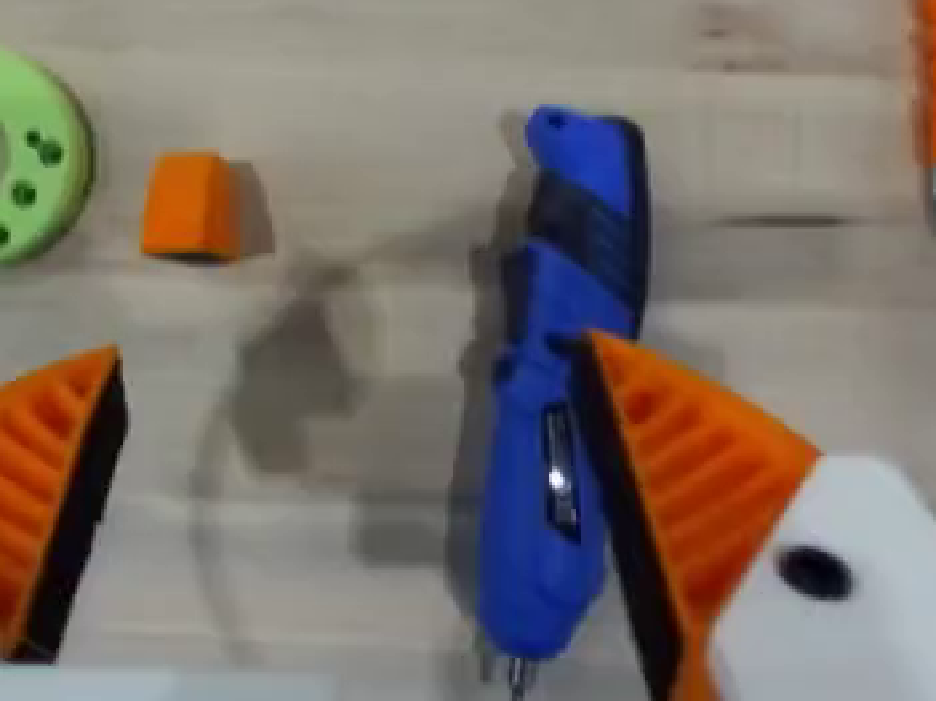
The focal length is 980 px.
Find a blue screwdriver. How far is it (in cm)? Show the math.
Pixel: (572, 273)
Opposite edges: (541, 659), (588, 114)
Size in the image = √((588 - 541)² + (659 - 114)²) = 547 px
Actual size ≈ 19.5 cm
Distance = focal length × actual size / size in the image = 980 × 19.5 / 547 = 34.9 cm
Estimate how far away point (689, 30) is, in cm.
38.3
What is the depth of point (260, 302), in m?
0.390
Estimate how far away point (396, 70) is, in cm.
38.7
